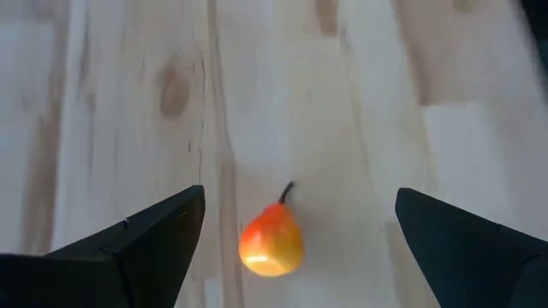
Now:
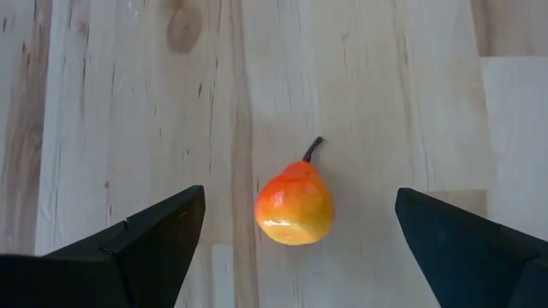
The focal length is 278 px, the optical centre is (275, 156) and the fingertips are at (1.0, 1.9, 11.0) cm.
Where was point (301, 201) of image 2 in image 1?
[276, 238]
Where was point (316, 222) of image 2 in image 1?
[289, 256]
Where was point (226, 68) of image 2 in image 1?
[211, 128]
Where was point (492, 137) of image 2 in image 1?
[437, 173]
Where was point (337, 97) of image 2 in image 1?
[304, 147]
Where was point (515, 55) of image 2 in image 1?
[450, 103]
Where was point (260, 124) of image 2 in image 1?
[242, 174]
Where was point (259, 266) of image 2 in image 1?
[245, 298]
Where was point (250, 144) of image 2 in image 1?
[234, 191]
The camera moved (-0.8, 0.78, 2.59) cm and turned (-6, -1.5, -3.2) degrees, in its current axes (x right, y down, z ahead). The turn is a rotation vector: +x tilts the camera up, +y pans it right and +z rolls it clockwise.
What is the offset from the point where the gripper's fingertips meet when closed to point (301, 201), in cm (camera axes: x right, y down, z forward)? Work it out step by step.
In image 1: (276, 238)
Lens distortion: small
Without the rotation = (276, 238) rotated by (6, 1.5, 3.2) degrees = (280, 207)
Shift in x = 280 - 301 = -21 px
Pixels from centre = 280 - 275 = 5 px
Depth = (focal length * move right - pixels from centre * move ahead) / shift = (278 * (-0.8) - 5 * 2.59) / (-21) = (-222.4 - 12.95) / (-21) = -235.35 / (-21) = 11.2 cm
Right of the camera = (x - centre x) * depth / focal length = (301 - 275) * 11.2 / 278 = 1.0 cm
Down from the camera = (y - centre y) * depth / focal length = (201 - 156) * 11.2 / 278 = 1.8 cm
From the fingertips = (right, down, depth) - fingertips = (1.0, 1.8, 11.2) - (1.0, 1.9, 11.0) = (0.0, -0.1, 0.2) cm
Between the fingers? yes
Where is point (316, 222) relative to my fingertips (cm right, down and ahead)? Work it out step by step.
In image 1: (289, 256)
Lens distortion: small
Without the rotation = (289, 256) rotated by (6, 1.5, 3.2) degrees = (291, 225)
Shift in x = 291 - 316 = -25 px
Pixels from centre = 291 - 275 = 16 px
Depth = (focal length * move right - pixels from centre * move ahead) / shift = (278 * (-0.8) - 16 * 2.59) / (-25) = (-222.4 - 41.44) / (-25) = -263.84 / (-25) = 10.6 cm
Right of the camera = (x - centre x) * depth / focal length = (316 - 275) * 10.6 / 278 = 1.6 cm
Down from the camera = (y - centre y) * depth / focal length = (222 - 156) * 10.6 / 278 = 2.5 cm
From the fingertips = (right, down, depth) - fingertips = (1.6, 2.5, 10.6) - (1.0, 1.9, 11.0) = (0.6, 0.6, -0.4) cm
Between the fingers? yes
